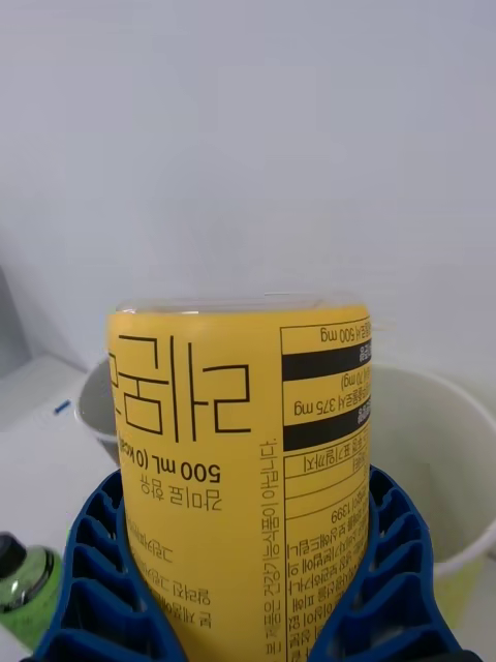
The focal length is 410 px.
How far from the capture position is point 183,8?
34.5cm

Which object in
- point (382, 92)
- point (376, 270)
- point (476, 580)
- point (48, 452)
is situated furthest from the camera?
point (48, 452)

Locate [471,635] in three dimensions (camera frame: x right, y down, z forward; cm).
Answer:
(21.4, 28.8, 38.2)

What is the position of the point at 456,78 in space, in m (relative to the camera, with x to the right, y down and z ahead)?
(0.132, -0.160, 0.252)

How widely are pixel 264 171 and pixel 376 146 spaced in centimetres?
10.9

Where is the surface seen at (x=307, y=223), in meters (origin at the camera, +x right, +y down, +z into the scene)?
(0.056, -0.099, 0.371)

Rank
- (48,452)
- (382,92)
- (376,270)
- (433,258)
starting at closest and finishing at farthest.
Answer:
(382,92), (433,258), (376,270), (48,452)

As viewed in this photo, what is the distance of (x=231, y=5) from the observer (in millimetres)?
319

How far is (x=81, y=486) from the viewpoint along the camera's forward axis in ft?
2.041

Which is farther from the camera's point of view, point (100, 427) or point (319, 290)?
point (100, 427)

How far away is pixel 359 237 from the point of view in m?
0.345

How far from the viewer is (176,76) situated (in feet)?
1.253

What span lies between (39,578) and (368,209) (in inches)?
16.42

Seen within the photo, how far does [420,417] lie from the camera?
370 millimetres

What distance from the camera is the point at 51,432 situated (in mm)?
749

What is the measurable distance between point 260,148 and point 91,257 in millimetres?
374

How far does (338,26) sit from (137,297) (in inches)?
16.82

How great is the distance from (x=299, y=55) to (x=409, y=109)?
0.096 meters

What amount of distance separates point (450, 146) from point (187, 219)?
282 mm

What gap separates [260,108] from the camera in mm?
345

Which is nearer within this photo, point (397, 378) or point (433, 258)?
point (433, 258)

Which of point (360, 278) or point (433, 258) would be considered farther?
point (360, 278)

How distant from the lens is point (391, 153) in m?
0.298
